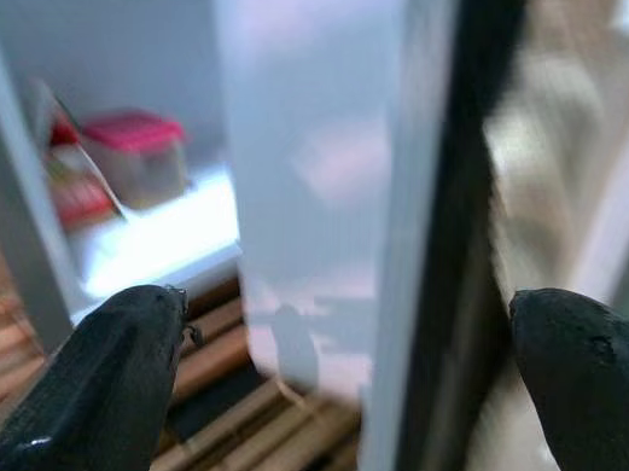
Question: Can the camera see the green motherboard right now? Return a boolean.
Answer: False

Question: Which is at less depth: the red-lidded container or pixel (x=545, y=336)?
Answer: I'd say pixel (x=545, y=336).

